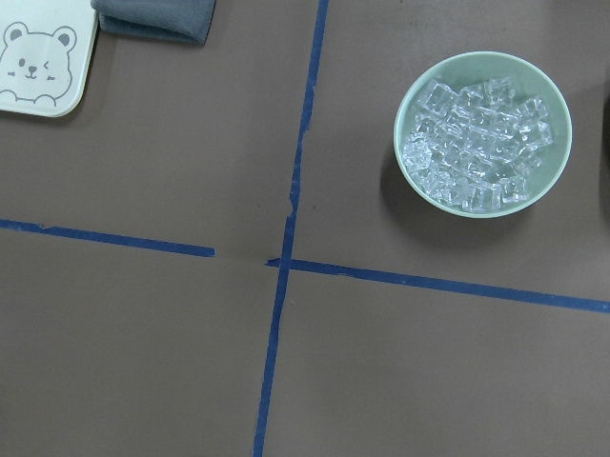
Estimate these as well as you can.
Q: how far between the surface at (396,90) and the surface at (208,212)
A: Straight line: 8.6 inches.
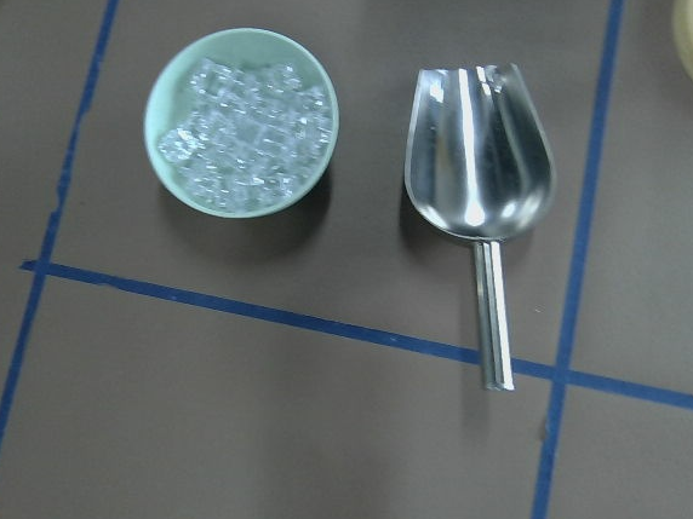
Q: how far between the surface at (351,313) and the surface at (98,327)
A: Straight line: 7.8 inches.
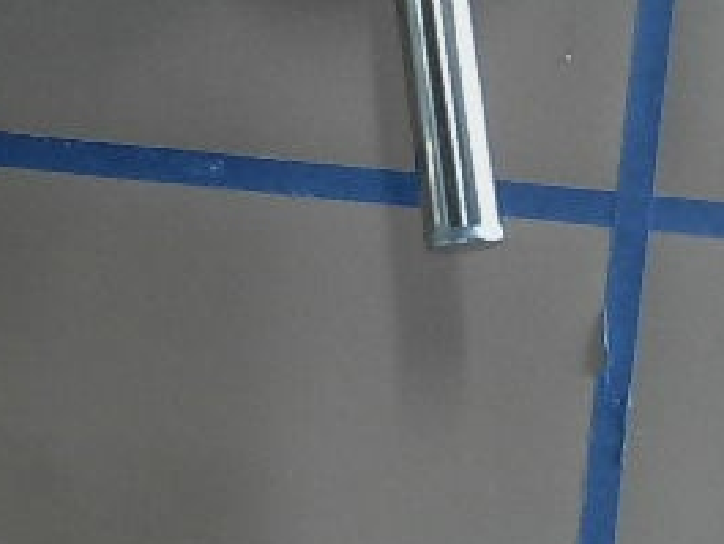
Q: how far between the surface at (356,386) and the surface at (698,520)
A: Straight line: 4.0 inches.
